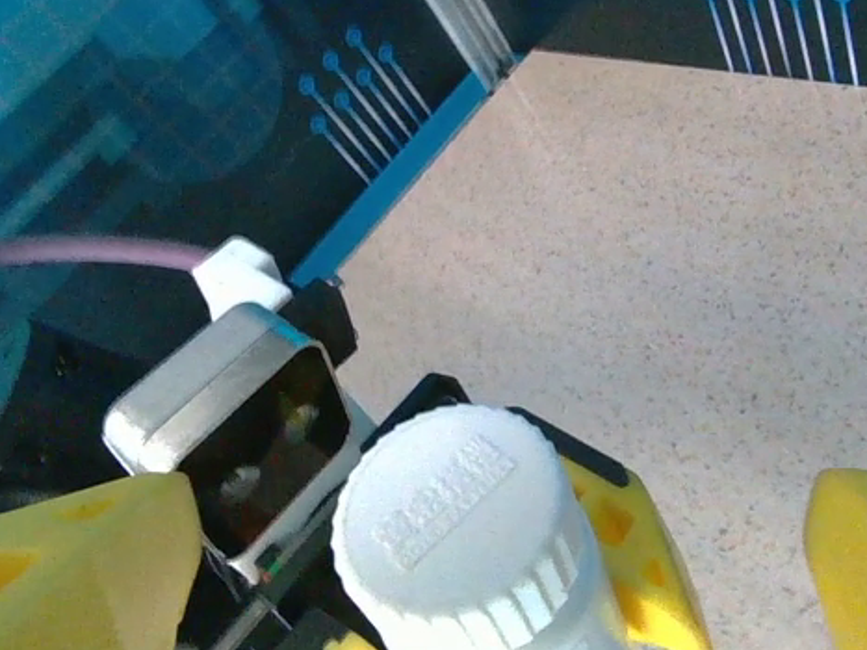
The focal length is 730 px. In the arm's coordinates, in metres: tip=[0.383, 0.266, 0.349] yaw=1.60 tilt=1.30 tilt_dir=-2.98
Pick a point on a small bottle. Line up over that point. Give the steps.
Small bottle: at (468, 556)
Spot straight below the gripper: (566, 568)
Gap right in the image ~ -0.013 m
Gap up in the image ~ 0.002 m
Image right, in the arm's axes = (cos(yaw), sin(yaw)) = (cos(1.60), sin(1.60)) = (-0.029, 1.000)
Image up, in the arm's axes = (-sin(yaw), cos(yaw)) = (-1.000, -0.029)
Move = gap right * image right + gap up * image up = -0.013 * (-0.029, 1.000) + 0.002 * (-1.000, -0.029) = (-0.002, -0.013) m
New position = tip + move = (0.383, 0.266) + (-0.002, -0.013) = (0.381, 0.253) m
Distance to move = sqrt((-0.002)**2 + (-0.013)**2) = 0.013 m
Lined up before moving (within 0.02 m)? 0.013 < 0.02, so yes
